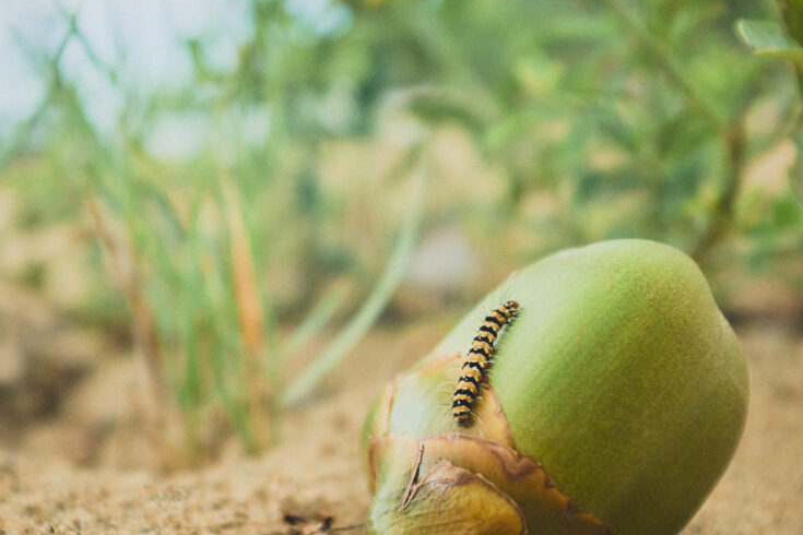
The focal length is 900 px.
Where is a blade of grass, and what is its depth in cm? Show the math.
Location: (368, 304)
Edge pixels: (290, 406), (423, 151)
Apparent span = sqrt((423 - 290)^2 + (406 - 151)^2) = 288 px
Actual span ≈ 13.8 cm
Distance from the camera = focal length * actual span / apparent span = 900 * 13.8 / 288 = 43.1 cm
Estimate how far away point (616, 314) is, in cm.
24.8
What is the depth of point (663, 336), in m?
0.25
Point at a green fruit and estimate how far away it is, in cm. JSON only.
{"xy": [567, 417], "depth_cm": 24.0}
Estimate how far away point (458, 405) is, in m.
0.24
